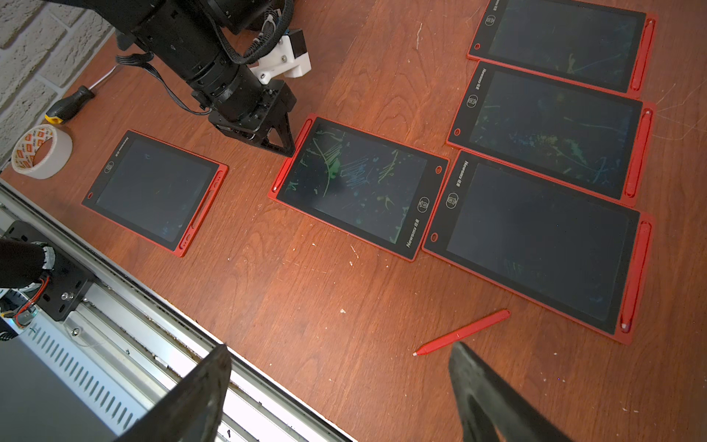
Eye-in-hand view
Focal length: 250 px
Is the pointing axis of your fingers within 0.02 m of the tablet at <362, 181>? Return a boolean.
false
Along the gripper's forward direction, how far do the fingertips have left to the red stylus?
0.136 m
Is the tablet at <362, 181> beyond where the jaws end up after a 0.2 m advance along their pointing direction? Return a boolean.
true
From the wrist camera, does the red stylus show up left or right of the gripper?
right
